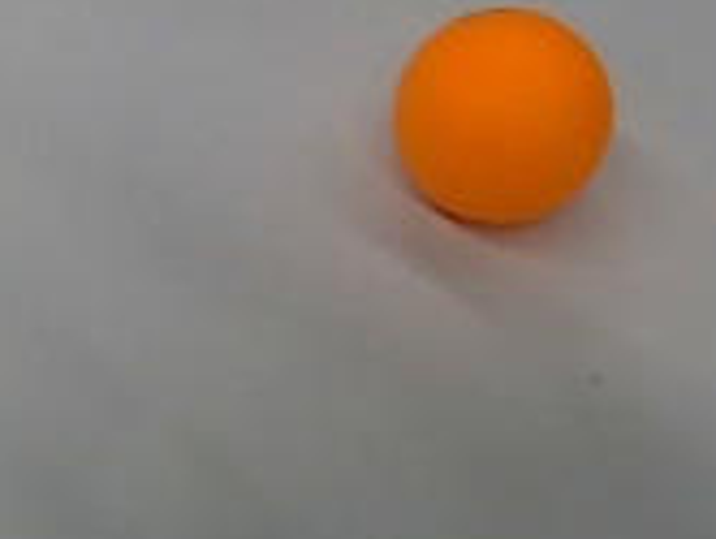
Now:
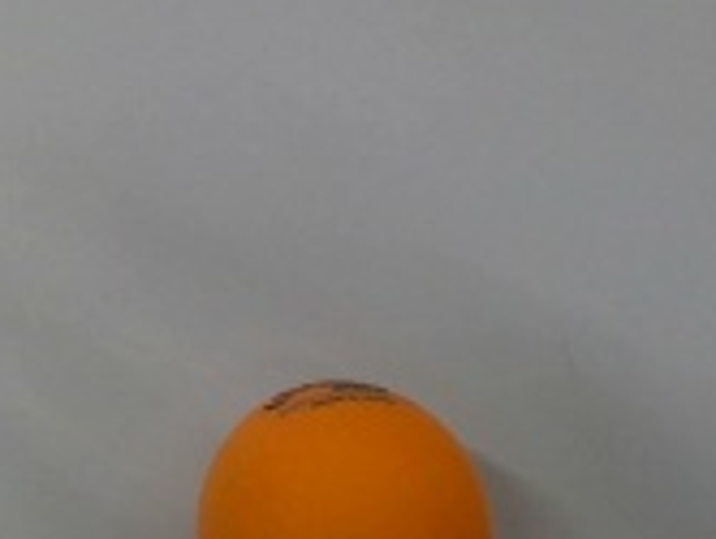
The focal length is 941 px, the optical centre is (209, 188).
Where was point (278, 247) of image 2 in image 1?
out of view
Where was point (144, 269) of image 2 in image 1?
out of view
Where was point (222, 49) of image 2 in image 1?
out of view
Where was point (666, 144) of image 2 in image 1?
out of view
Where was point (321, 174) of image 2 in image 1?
out of view
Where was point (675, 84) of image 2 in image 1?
out of view
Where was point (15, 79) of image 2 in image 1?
out of view
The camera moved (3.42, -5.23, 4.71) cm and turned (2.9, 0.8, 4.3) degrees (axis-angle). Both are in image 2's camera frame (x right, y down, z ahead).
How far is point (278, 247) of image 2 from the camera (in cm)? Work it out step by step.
Same point in image 1: out of view, so can't triangulate
Depth by eye ~ 18.6 cm
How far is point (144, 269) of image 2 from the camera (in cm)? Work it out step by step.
Same point in image 1: out of view, so can't triangulate
Depth by eye ~ 18.4 cm
